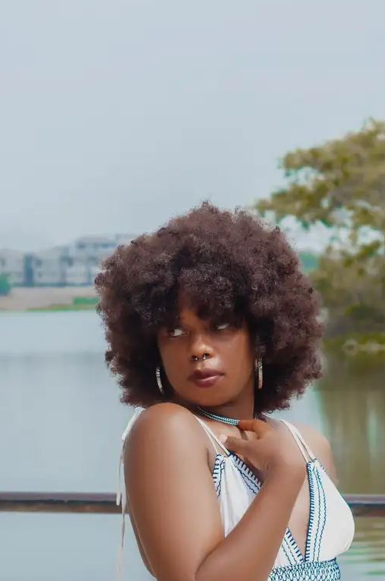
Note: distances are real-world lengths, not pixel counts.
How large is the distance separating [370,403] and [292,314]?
5568cm

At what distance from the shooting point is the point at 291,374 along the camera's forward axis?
210 centimetres

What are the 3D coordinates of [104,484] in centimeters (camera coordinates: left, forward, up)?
(242, 3743, -535)

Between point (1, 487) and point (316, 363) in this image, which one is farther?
point (1, 487)

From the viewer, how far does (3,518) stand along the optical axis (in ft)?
107

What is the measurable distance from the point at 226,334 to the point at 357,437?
4444cm

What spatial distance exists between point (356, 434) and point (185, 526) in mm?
45557

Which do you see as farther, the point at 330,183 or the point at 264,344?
the point at 330,183

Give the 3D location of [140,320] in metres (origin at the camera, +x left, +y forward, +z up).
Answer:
(0.07, 1.96, -0.04)

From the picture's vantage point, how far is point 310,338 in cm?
207

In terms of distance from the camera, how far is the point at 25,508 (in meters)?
3.04

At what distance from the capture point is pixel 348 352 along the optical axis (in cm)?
6536

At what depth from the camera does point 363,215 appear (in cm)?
6112

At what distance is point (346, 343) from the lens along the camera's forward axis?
63.3m

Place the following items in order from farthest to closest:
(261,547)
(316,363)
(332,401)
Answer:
1. (332,401)
2. (316,363)
3. (261,547)

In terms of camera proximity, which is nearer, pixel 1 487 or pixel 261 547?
pixel 261 547

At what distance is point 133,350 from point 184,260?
17cm

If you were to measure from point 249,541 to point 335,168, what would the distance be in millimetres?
61577

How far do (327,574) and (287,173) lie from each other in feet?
205

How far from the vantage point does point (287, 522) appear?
5.84 ft

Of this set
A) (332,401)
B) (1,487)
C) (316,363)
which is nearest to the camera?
(316,363)

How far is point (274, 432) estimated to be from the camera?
1.84m

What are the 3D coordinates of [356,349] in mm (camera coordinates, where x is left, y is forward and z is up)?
(-7701, 64118, -2776)
